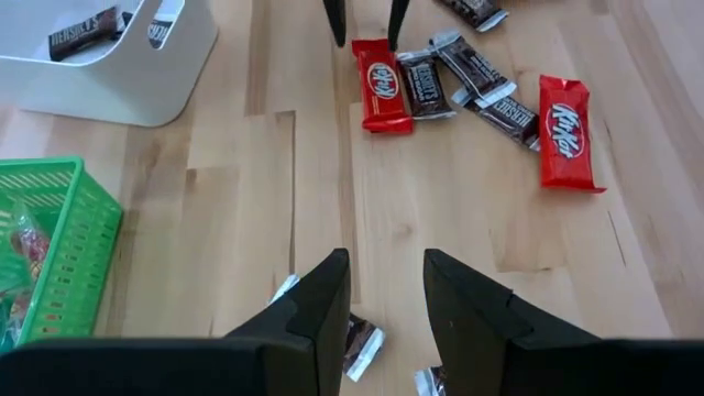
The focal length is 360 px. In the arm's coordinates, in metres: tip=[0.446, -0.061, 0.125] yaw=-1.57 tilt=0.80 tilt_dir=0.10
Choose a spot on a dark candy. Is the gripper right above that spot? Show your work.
Dark candy: pixel (361, 338)
Spot straight below the gripper: (393, 317)
Offset right in the image ~ -0.019 m
Offset up in the image ~ -0.012 m
Image right, in the arm's axes = (cos(yaw), sin(yaw)) = (cos(-1.57), sin(-1.57)) = (0.001, -1.000)
Image up, in the arm's axes = (-sin(yaw), cos(yaw)) = (1.000, 0.001)
Move = offset right * image right + offset up * image up = -0.019 * (0.001, -1.000) + (-0.012) * (1.000, 0.001) = (-0.012, 0.019) m
New position = tip + move = (0.446, -0.061) + (-0.012, 0.019) = (0.434, -0.042) m
Distance to move = sqrt((-0.012)**2 + 0.019**2) = 0.022 m
Lined up (within 0.02 m)? 0.022 >= 0.02, so no
